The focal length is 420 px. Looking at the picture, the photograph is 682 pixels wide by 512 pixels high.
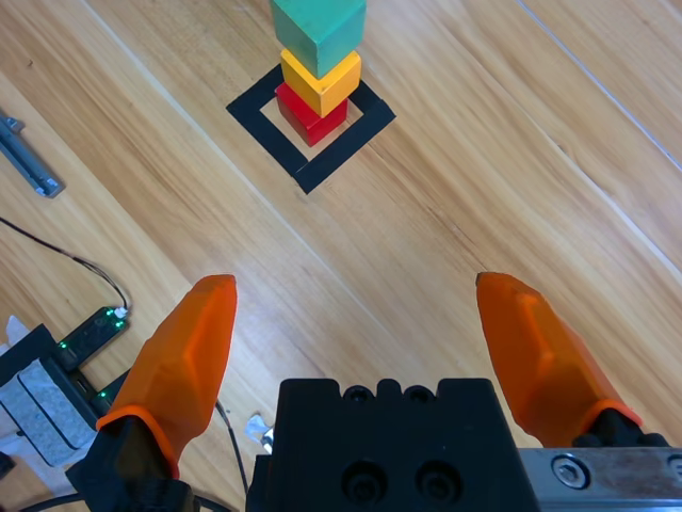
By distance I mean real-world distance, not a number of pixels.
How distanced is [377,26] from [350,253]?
7.89 inches

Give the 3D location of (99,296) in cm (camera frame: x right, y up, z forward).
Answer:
(-19.5, -2.5, 33.6)

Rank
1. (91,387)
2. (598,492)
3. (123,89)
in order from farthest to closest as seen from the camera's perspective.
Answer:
1. (123,89)
2. (91,387)
3. (598,492)

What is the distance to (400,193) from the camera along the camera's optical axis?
0.351m

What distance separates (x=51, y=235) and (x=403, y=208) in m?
0.290

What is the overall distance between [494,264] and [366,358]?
13.4 cm

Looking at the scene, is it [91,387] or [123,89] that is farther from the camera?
[123,89]

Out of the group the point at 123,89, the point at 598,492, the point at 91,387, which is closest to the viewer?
the point at 598,492

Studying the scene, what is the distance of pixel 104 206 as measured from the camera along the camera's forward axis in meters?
0.341

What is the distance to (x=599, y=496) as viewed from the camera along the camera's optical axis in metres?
0.070

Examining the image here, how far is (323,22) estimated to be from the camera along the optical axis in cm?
23.4

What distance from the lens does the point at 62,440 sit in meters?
0.307

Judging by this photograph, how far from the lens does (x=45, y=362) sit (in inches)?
12.28

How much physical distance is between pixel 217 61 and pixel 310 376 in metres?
0.276

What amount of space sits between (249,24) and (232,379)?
301 millimetres

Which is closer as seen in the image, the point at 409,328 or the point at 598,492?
the point at 598,492

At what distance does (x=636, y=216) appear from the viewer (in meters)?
0.356

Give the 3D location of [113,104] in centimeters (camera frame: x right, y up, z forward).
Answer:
(-19.1, 13.5, 34.8)

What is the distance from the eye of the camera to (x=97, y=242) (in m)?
0.339

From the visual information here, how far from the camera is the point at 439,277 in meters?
0.347

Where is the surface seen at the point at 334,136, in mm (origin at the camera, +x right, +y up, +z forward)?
(-6, 109, 353)

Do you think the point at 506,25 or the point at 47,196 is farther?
the point at 506,25

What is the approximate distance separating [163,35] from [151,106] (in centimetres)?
6.3
